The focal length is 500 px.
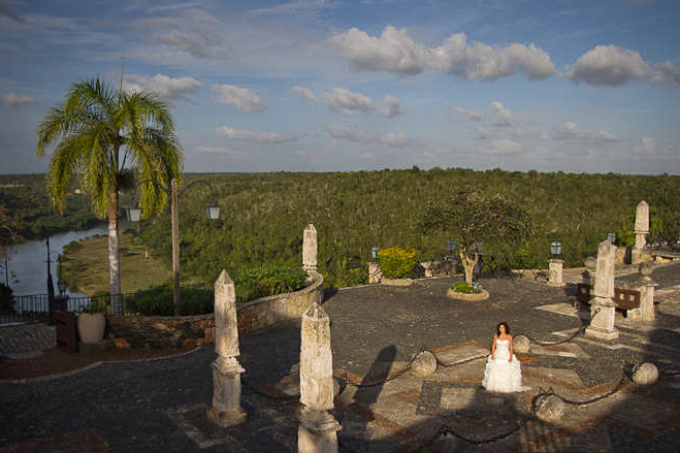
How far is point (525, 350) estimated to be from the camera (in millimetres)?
10597

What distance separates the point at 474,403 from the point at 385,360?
103 inches

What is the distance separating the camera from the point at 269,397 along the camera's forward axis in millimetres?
8118

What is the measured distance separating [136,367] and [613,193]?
163ft

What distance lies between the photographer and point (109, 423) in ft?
24.0

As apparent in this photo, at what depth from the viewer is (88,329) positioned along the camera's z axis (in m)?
10.7

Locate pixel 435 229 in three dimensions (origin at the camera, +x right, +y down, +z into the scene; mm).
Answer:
(3235, 111, 17012)

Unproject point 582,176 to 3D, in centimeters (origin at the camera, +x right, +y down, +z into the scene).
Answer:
(2646, -538, 5520)

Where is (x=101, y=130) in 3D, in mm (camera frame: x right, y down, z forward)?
(-6020, -2417, 12832)

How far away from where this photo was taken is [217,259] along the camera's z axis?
45.9m

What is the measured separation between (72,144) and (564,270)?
20112 millimetres

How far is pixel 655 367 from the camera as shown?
8.60 m

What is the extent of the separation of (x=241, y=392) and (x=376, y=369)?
266 centimetres

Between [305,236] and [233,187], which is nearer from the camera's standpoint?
[305,236]

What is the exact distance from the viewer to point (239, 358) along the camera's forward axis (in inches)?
406

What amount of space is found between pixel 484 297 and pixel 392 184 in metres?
34.2

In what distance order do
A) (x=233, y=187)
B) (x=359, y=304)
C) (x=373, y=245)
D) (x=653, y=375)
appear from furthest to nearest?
(x=233, y=187) → (x=373, y=245) → (x=359, y=304) → (x=653, y=375)

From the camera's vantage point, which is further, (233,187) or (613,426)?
(233,187)

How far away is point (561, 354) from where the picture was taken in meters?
10.5

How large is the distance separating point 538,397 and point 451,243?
1226 centimetres

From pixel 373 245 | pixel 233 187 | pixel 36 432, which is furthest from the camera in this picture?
pixel 233 187

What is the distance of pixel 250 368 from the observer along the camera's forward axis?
965 cm

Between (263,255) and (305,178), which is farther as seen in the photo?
(305,178)
